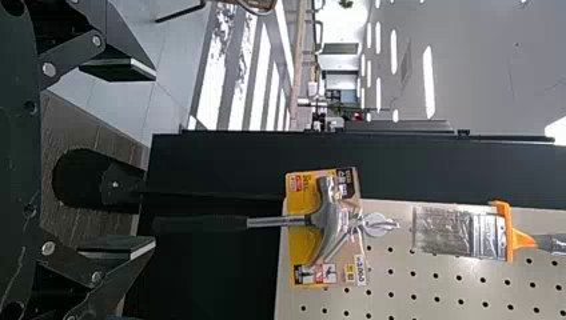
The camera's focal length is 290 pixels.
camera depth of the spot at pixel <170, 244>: 47 cm
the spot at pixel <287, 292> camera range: 42 cm
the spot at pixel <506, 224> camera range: 32 cm
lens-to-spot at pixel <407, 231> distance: 41 cm
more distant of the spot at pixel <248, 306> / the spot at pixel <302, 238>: the spot at pixel <248, 306>
